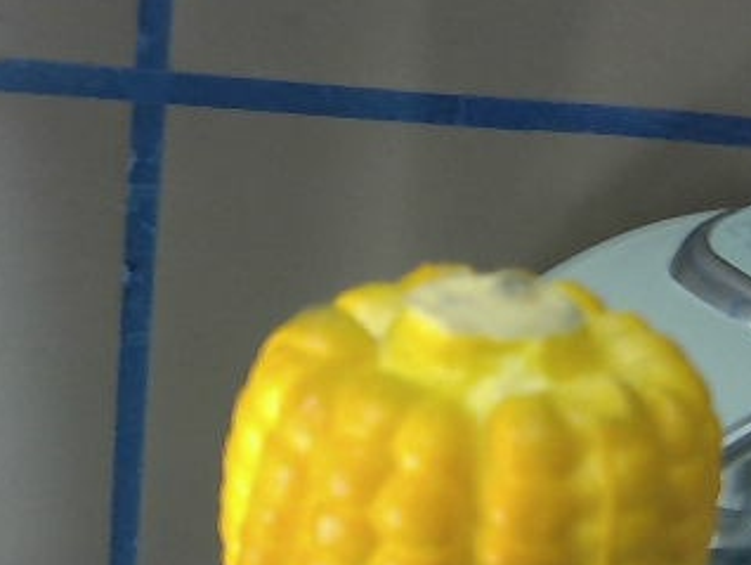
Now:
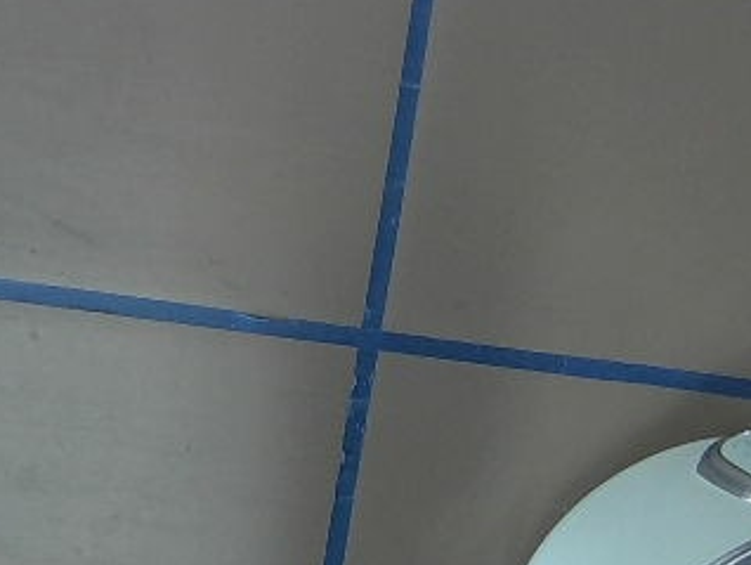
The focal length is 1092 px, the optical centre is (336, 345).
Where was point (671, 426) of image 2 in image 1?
[627, 194]
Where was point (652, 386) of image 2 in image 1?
[594, 140]
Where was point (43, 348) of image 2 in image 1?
out of view
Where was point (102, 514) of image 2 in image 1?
out of view
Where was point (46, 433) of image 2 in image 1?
out of view
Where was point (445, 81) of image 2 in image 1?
out of view
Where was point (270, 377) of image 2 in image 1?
out of view
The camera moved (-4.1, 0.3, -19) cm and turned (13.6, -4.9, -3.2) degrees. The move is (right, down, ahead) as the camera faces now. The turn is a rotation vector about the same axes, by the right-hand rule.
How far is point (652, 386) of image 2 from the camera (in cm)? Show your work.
Match in image 1: (594, 140)
Lens distortion: small
Without the rotation = (594, 140) rotated by (-13.6, 4.9, 3.2) degrees = (695, 417)
Parallax in x = 695 - 652 = 43 px
Pixels from centre = 695 - 336 = 359 px
Depth = (focal length * move right - pixels from centre * move ahead) / parallax = (1092 * (-4.1) - 359 * (-19)) / 43 = (-4477.2 - (-6821)) / 43 = 2343.8 / 43 = 54.5 cm
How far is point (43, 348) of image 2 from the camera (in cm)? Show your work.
Match in image 1: out of view, so can't triangulate
Estimated depth ≈ 51.9 cm
